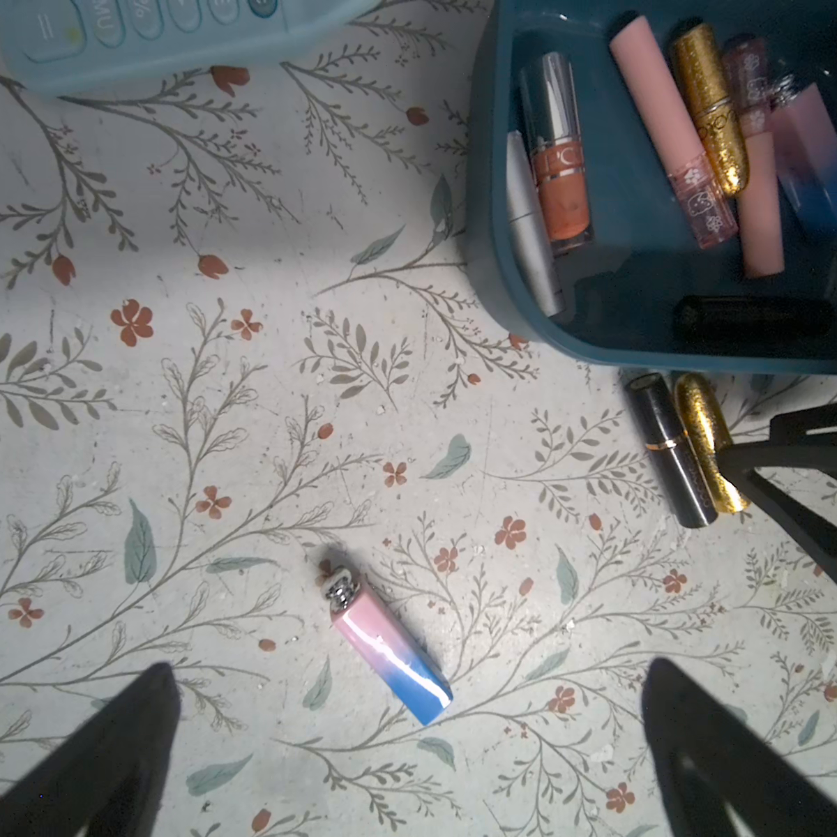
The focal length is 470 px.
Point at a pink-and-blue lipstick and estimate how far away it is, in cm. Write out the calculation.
Position in the image: (388, 652)
Opposite edges: (327, 577), (443, 711)
Size in pixels = √((443 - 327)² + (711 - 577)²) = 177 px
Real size ≈ 8.2 cm
Distance = focal length × real size / size in pixels = 470 × 8.2 / 177 = 21.8 cm
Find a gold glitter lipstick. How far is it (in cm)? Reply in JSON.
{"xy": [706, 443], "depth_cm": 23.3}
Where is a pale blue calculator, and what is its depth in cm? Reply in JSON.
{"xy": [172, 38], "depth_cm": 17.2}
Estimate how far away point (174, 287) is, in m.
0.199
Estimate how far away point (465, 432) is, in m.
0.231
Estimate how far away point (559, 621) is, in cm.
25.2
